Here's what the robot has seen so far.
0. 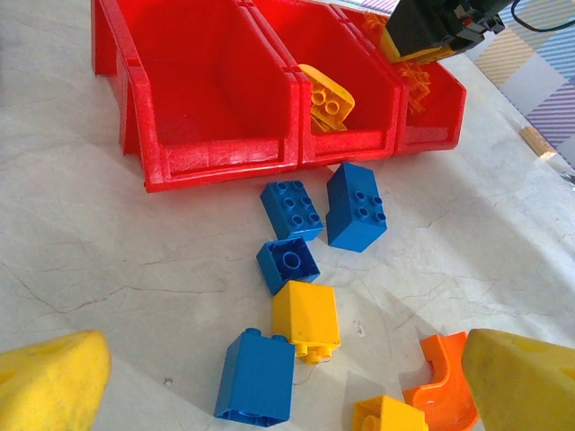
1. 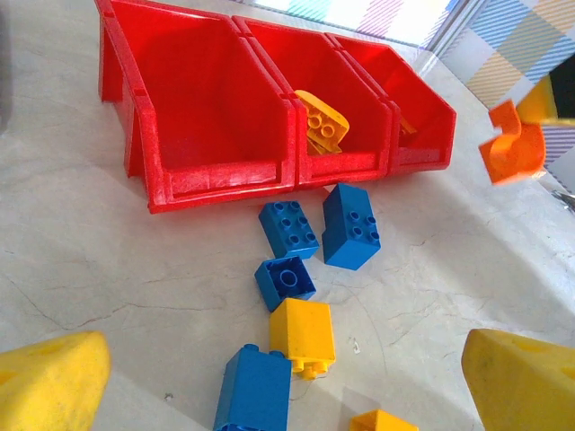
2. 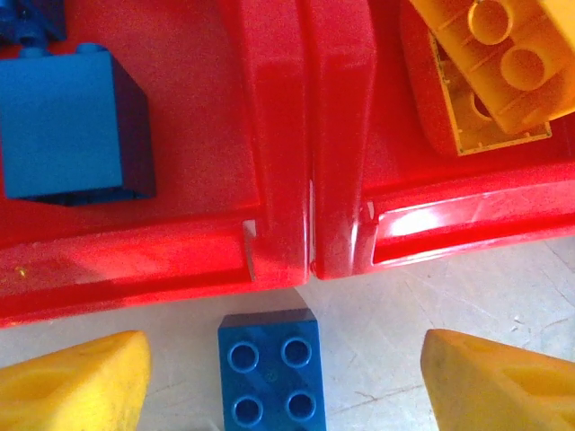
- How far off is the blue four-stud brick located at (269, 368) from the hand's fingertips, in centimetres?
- 2.0 centimeters.
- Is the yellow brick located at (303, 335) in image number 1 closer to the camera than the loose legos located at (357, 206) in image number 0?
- Yes.
